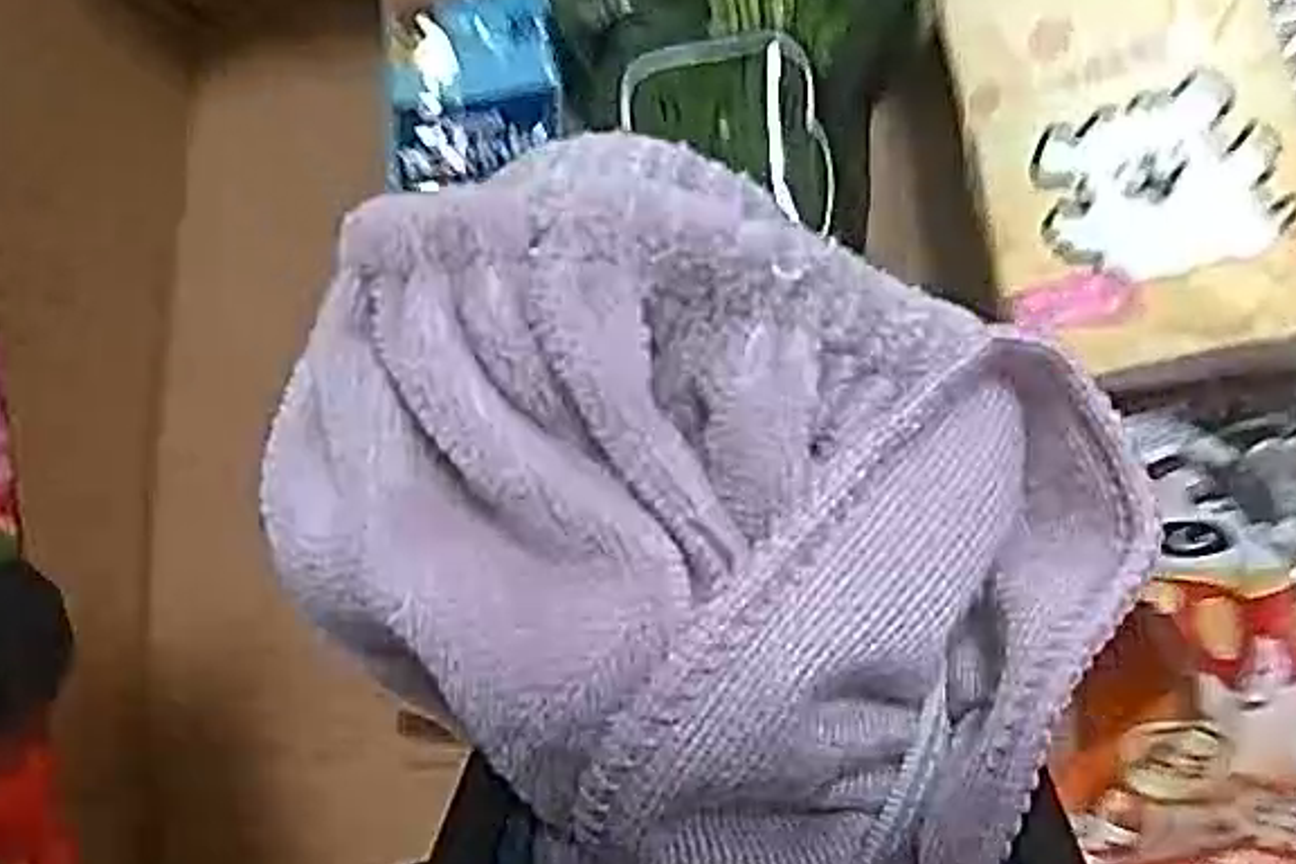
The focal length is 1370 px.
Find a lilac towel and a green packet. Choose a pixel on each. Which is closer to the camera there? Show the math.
Lilac towel: pixel (757, 550), depth ~ 9.1 cm
Green packet: pixel (669, 41), depth ~ 27.2 cm
Comparison: 9.1 < 27.2
Closer: lilac towel
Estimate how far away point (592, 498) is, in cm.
9.4
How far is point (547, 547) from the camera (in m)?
0.09
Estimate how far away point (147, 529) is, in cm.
29.9
